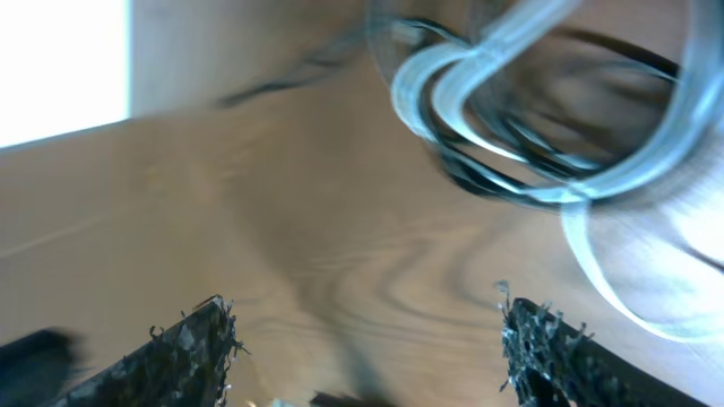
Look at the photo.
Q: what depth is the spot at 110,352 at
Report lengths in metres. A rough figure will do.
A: 0.80 metres
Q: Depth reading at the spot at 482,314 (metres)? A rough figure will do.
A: 0.28 metres
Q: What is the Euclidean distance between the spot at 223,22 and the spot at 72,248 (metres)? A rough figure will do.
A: 0.72 metres
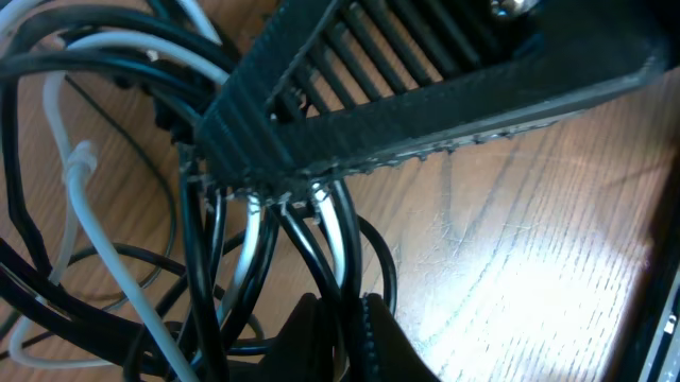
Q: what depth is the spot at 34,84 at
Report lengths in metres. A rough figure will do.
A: 0.31 metres
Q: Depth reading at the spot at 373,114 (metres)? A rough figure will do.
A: 0.06 metres
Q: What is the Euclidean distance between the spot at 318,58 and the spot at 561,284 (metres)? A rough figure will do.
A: 0.31 metres
